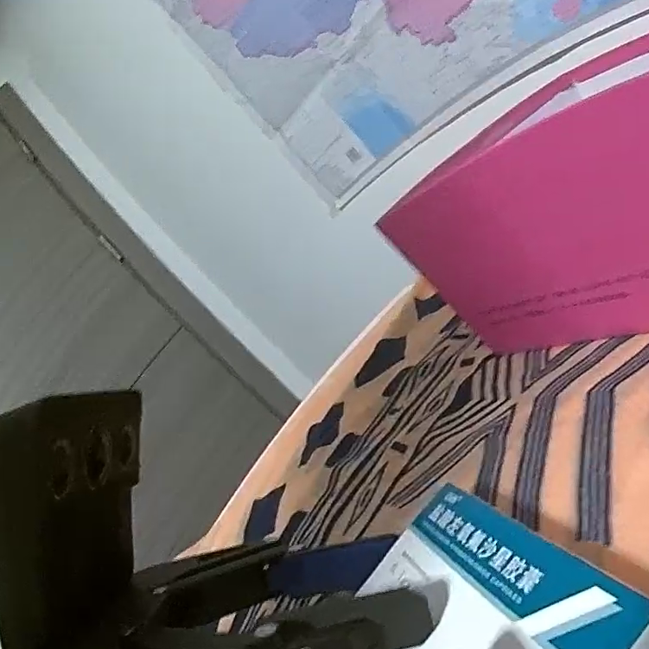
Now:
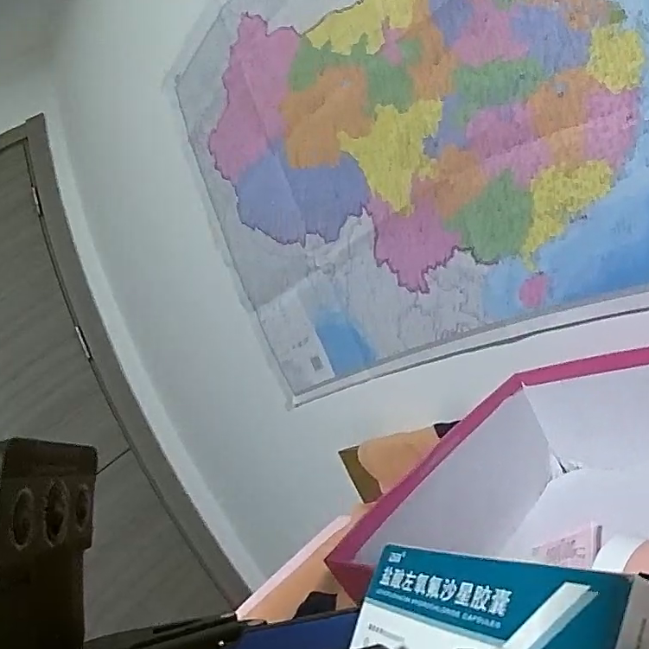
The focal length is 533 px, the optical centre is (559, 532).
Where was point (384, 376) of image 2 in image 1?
[426, 140]
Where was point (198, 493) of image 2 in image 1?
[261, 348]
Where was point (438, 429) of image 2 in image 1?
hidden
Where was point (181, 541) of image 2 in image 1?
[253, 399]
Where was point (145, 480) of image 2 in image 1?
[204, 350]
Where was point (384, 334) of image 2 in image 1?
[419, 96]
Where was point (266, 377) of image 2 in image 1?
[305, 192]
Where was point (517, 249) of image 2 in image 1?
out of view
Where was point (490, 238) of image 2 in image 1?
out of view
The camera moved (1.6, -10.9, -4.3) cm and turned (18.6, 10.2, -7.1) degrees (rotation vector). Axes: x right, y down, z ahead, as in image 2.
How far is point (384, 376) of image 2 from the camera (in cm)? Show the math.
Match in image 1: (426, 140)
Lens distortion: too large to triangulate
Depth by eye ≈ 60.3 cm
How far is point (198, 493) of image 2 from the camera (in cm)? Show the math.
Match in image 1: (261, 348)
Lens distortion: too large to triangulate
Depth by eye ≈ 121.4 cm
